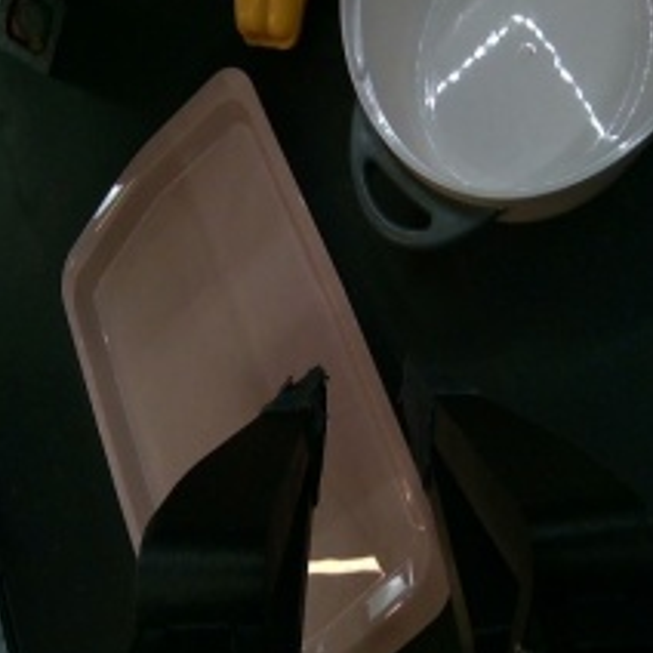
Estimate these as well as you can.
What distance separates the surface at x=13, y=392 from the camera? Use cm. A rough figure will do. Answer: approximately 31 cm
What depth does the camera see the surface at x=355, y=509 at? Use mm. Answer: approximately 205 mm
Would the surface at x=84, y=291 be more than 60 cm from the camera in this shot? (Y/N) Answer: N
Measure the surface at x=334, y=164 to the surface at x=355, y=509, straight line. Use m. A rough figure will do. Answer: approximately 0.12 m
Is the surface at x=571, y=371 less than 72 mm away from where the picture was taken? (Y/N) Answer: N
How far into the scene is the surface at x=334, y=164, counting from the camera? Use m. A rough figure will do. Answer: approximately 0.23 m
